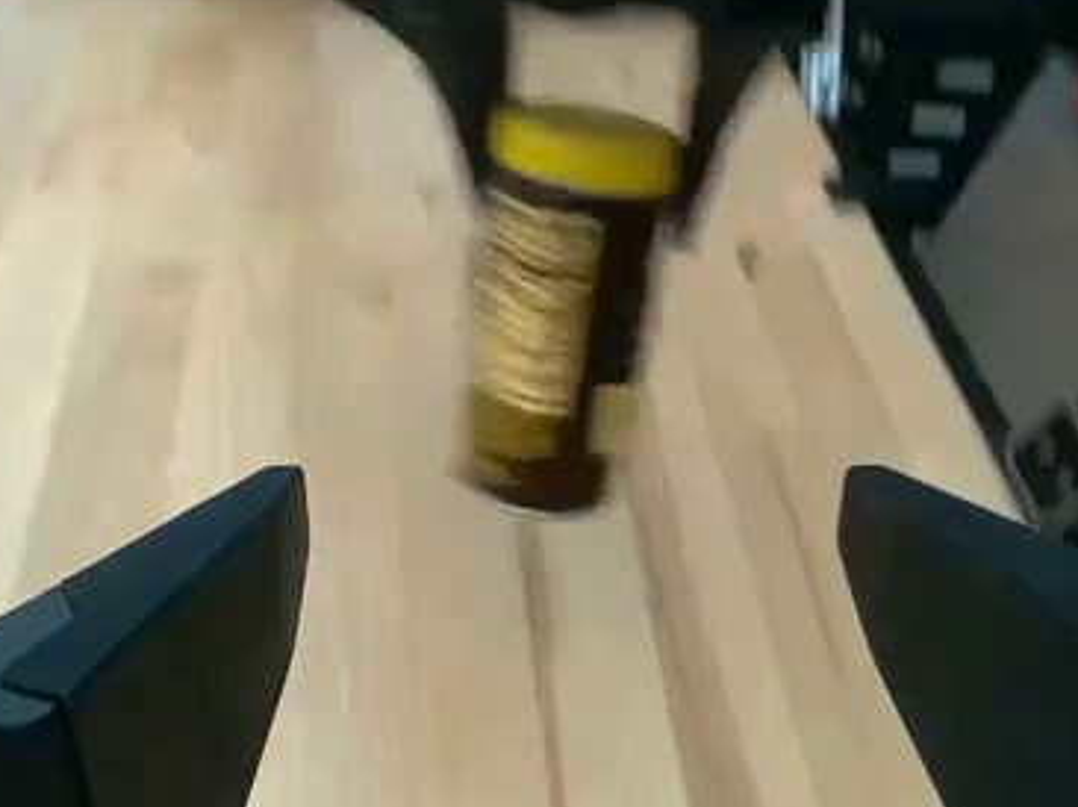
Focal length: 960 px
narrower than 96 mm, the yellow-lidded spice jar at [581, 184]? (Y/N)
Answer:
Y
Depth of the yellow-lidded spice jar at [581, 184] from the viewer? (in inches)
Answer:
approximately 9.6 in
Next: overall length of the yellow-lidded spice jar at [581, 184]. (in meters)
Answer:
approximately 0.117 m
